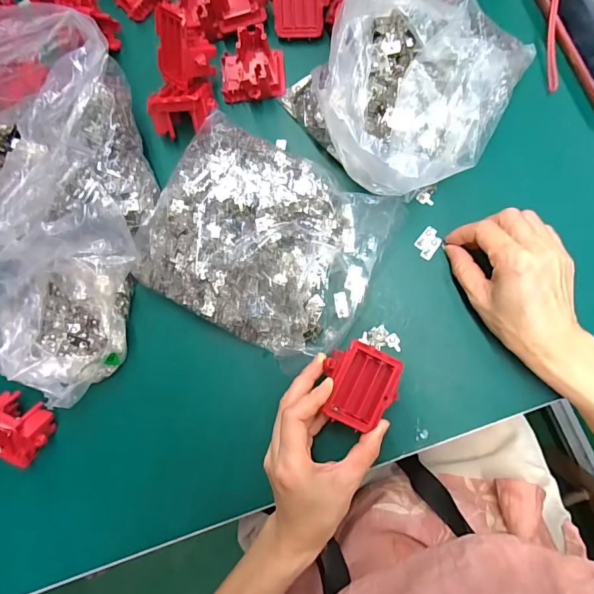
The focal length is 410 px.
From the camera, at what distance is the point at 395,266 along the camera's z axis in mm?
386

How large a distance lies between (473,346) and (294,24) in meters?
0.36

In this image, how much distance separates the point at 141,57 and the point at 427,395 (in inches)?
18.48

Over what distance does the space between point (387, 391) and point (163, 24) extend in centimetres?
40.1

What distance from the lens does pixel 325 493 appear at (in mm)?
313

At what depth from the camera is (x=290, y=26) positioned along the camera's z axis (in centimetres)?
41.6

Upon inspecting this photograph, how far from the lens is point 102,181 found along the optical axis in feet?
1.18

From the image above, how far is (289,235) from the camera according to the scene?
383 mm

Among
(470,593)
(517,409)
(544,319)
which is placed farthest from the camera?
(517,409)

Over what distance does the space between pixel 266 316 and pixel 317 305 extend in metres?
0.05

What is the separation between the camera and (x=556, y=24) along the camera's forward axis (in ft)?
1.26

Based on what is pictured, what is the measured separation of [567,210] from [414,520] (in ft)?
1.12

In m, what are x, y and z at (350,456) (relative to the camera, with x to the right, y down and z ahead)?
(0.043, 0.128, 0.327)

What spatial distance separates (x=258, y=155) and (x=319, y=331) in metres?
0.17

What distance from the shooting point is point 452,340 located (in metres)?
0.38

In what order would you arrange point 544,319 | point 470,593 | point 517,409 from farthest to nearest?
point 517,409
point 544,319
point 470,593

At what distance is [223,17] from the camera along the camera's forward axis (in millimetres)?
410

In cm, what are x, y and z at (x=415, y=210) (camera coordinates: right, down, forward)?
(11.2, -8.3, 38.8)

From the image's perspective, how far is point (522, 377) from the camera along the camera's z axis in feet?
1.17

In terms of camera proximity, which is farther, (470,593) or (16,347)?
(16,347)

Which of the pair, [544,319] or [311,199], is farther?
[311,199]

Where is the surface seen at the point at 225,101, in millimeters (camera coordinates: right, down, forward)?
(-75, -203, 425)

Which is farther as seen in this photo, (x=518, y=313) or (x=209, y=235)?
(x=209, y=235)
